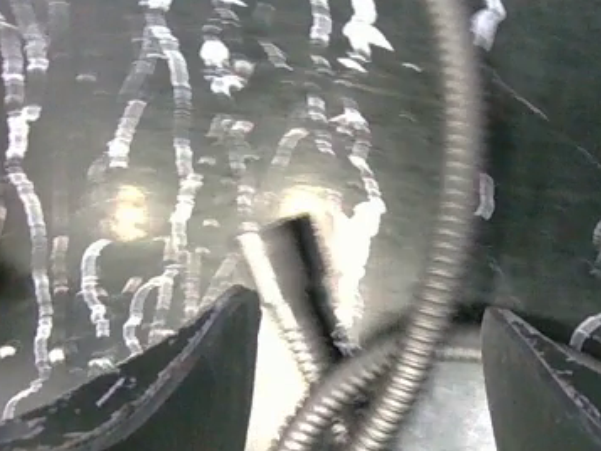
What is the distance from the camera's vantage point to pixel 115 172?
0.869 feet

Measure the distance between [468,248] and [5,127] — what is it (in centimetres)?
19.4

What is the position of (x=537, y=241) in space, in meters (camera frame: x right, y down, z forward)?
(0.077, 0.005, 0.207)

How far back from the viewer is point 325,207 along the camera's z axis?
0.766 feet

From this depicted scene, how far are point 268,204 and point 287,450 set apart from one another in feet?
0.282

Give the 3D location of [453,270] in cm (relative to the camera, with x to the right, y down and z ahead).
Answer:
(4.8, 1.4, 20.4)

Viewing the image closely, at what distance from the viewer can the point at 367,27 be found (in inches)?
8.62

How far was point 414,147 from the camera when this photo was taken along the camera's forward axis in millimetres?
218

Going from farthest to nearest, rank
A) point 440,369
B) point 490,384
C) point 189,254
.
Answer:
point 189,254, point 440,369, point 490,384

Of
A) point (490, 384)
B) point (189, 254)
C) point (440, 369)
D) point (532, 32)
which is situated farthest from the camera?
point (189, 254)

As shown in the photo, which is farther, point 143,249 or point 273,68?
point 143,249

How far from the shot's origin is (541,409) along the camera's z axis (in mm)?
87

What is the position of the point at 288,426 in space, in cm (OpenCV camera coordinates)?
(-0.4, 6.9, 22.7)

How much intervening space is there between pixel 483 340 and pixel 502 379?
0.090ft

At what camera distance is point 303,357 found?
0.236 meters

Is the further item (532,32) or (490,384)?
(532,32)

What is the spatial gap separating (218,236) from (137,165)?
4.3cm

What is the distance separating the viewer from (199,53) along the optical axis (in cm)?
24.4

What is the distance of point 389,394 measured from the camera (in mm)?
210

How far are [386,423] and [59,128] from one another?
0.171 metres

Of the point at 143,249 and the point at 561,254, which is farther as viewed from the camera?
the point at 143,249

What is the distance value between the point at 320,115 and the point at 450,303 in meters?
0.079

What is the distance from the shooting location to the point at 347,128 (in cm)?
22.6
